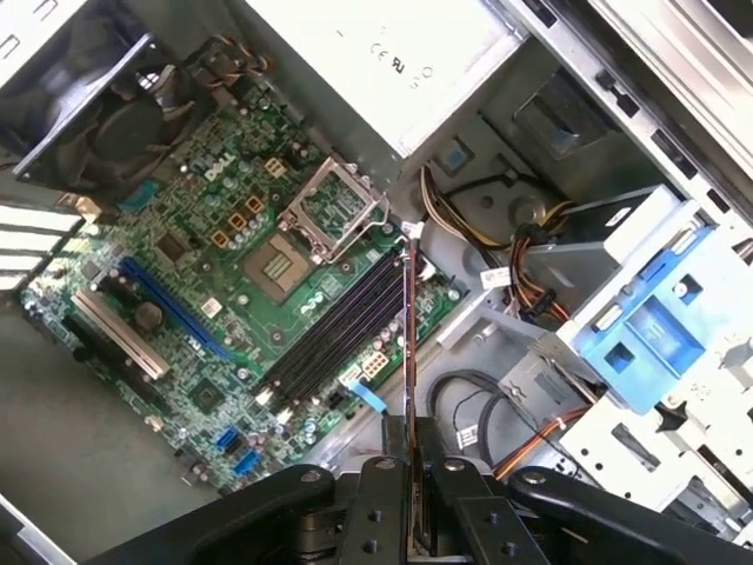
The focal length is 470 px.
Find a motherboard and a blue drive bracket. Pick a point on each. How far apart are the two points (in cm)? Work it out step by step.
Motherboard: at (233, 306), depth ≈ 35.4 cm
Blue drive bracket: at (688, 294), depth ≈ 21.0 cm
Gap in the image plane ≈ 25.2 cm
Depth gap = 35.4 - 21.0 = 14.4 cm
Straight-line distance = √(gap in the image plane² + depth gap²) = √(25.2² + 14.4²) = 29.0 cm
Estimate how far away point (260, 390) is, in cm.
34.1
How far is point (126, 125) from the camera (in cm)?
24.4
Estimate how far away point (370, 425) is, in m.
0.377
